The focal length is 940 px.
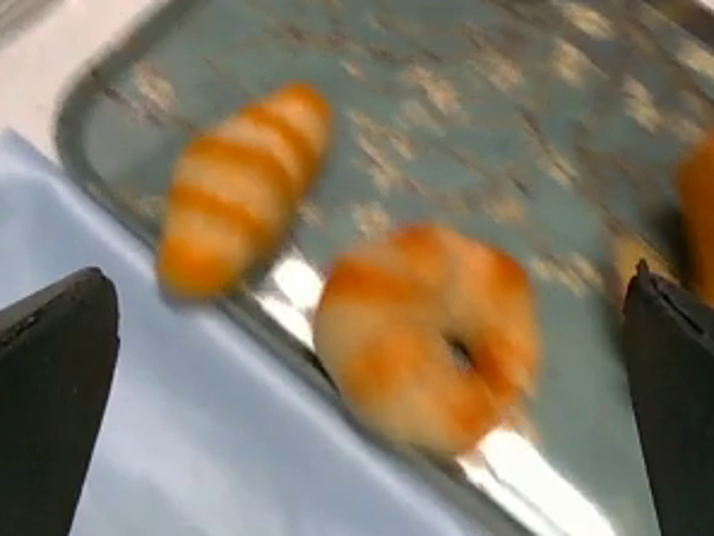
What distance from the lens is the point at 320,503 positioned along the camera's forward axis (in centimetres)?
44.3

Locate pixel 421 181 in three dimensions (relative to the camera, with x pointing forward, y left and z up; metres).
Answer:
(0.495, -0.035, 0.046)

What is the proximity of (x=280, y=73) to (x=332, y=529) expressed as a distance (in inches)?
9.43

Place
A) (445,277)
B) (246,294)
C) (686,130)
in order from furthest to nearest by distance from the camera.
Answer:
(686,130)
(246,294)
(445,277)

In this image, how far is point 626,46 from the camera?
1.726ft

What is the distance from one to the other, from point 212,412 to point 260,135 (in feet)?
0.44

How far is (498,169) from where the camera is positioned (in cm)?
49.9

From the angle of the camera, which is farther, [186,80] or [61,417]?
[186,80]

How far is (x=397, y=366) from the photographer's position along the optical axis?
414 mm

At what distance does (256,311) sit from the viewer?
0.47 m

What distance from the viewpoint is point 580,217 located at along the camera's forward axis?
491 millimetres

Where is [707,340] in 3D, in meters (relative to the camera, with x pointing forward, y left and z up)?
(0.112, -0.042, -0.009)

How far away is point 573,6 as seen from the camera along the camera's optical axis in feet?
1.75

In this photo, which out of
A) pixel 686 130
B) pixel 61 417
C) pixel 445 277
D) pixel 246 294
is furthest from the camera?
pixel 686 130

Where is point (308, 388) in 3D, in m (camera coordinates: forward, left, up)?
(0.457, 0.022, -0.056)

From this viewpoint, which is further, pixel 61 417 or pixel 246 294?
pixel 246 294

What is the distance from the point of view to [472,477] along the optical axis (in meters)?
0.45

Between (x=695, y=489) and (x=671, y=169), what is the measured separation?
1.365 feet

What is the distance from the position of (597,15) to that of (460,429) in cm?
26.3

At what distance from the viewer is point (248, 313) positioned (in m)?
0.47

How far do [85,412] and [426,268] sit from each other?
0.30 metres

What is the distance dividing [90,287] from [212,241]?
0.984ft

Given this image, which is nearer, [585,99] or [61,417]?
[61,417]
